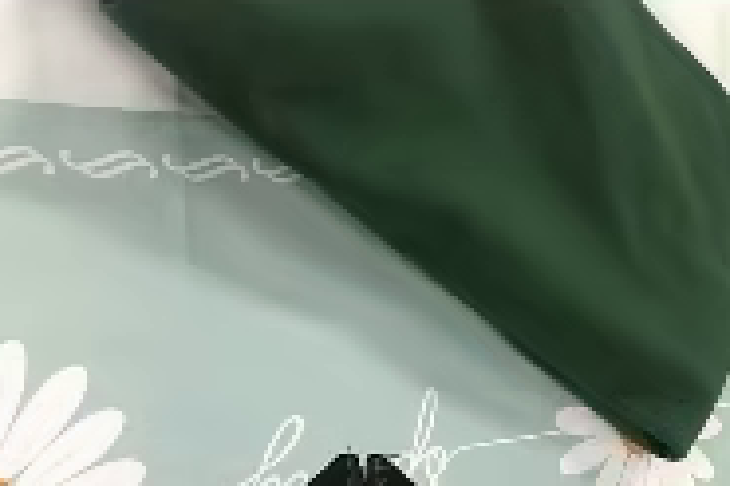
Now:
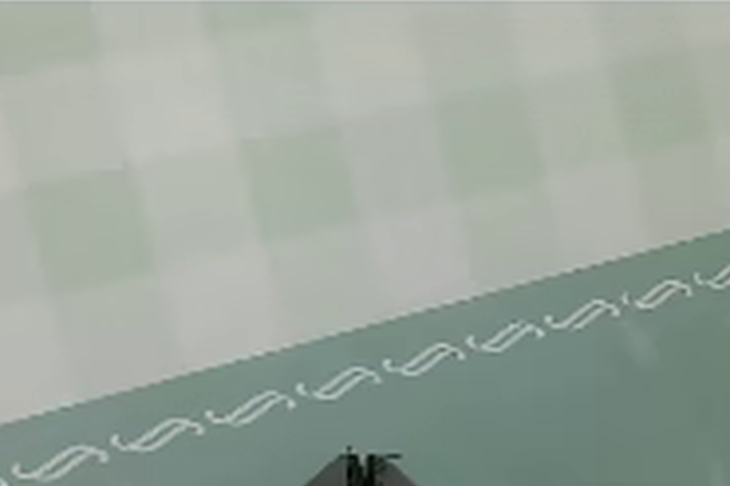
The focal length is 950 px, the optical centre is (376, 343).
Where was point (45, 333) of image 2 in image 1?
out of view
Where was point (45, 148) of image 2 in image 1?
out of view
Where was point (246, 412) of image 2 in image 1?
[101, 167]
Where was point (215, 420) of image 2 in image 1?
[65, 165]
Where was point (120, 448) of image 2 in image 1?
out of view
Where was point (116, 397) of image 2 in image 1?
out of view
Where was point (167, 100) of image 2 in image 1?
out of view
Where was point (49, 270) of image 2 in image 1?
out of view
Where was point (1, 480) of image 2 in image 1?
out of view
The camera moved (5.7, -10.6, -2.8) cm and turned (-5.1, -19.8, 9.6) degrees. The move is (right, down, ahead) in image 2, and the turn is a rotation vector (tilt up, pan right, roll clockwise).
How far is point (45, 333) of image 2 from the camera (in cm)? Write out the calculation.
Same point in image 1: out of view, so can't triangulate
Estimated depth ≈ 33.6 cm
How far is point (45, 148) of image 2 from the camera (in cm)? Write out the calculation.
Same point in image 1: out of view, so can't triangulate
Estimated depth ≈ 33.5 cm
